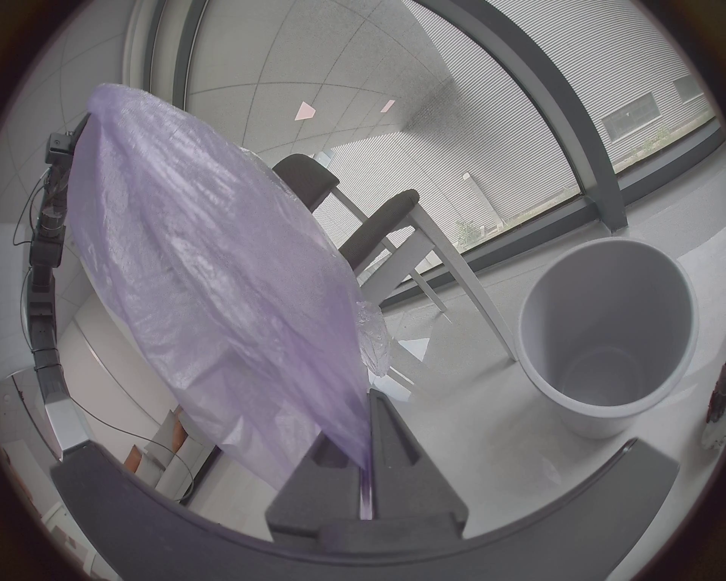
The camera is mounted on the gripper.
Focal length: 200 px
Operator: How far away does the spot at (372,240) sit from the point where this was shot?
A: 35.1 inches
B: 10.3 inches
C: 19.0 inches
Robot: B
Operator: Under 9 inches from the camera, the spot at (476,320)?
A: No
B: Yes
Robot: A
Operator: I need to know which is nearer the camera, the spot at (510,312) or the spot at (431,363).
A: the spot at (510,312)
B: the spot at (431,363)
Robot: A
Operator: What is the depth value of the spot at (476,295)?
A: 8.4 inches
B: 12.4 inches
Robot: B
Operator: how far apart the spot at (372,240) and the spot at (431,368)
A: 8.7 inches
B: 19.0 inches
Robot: B
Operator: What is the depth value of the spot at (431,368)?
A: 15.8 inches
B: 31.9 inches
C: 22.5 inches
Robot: C
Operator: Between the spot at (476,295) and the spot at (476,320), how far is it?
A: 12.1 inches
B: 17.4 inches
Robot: A
